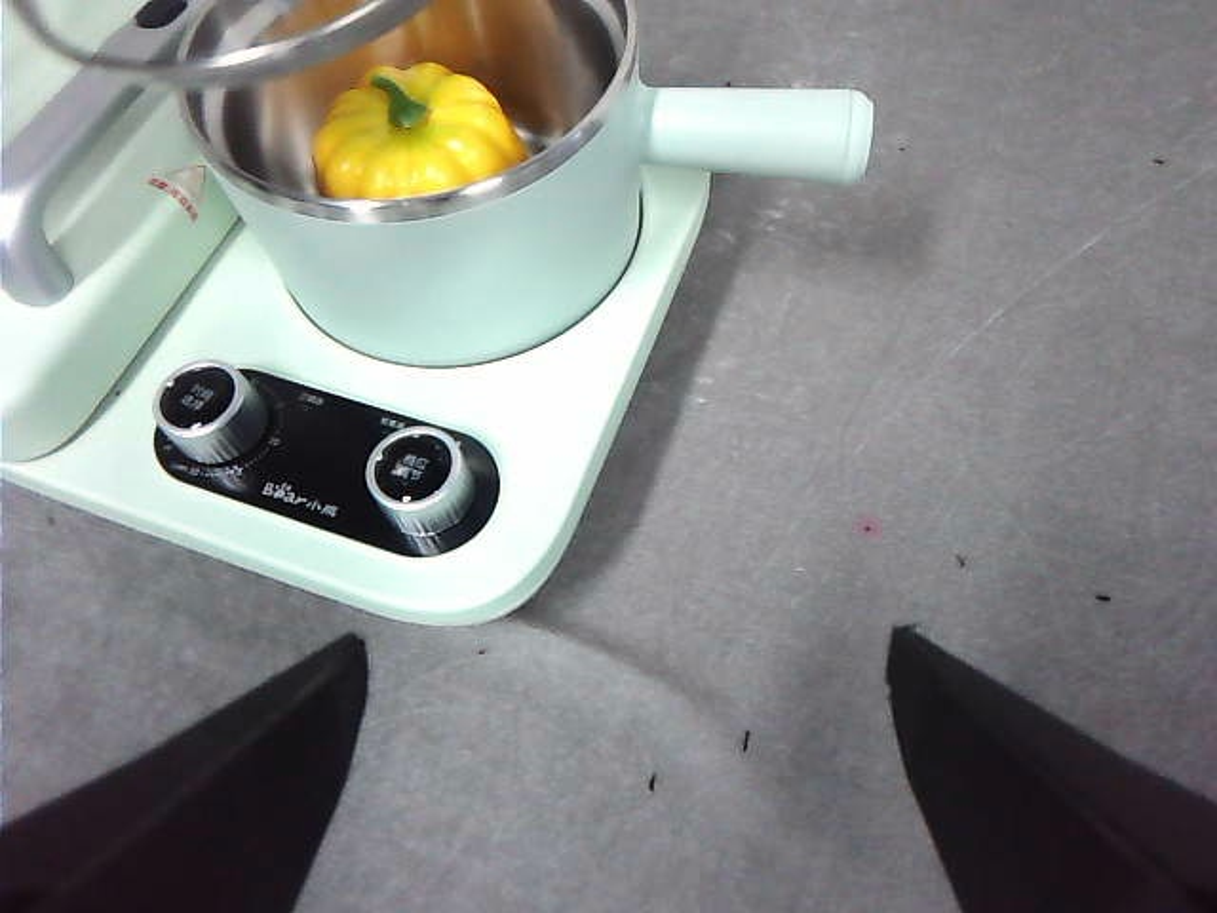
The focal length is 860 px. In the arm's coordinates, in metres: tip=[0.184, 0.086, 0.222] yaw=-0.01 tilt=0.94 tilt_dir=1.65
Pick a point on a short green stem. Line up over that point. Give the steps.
Short green stem: at (407, 111)
Going straight down, the gripper lands at: (691, 858)
Gap right in the picture: about -0.091 m
Gap up in the picture: about 0.239 m
Picture right, in the arm's axes = (cos(yaw), sin(yaw)) = (cos(-0.01), sin(-0.01)) = (1.000, -0.010)
Picture up, in the arm's axes = (-sin(yaw), cos(yaw)) = (0.010, 1.000)
Move = gap right * picture right + gap up * picture up = -0.091 * (1.000, -0.010) + 0.239 * (0.010, 1.000) = (-0.089, 0.240) m
Goal = tip + move = (0.184, 0.086) + (-0.089, 0.240) = (0.095, 0.326) m
Distance to move = sqrt((-0.089)^2 + 0.240^2) = 0.256 m
Lined up before the move (within 0.02 m)? 0.256 >= 0.02, so no
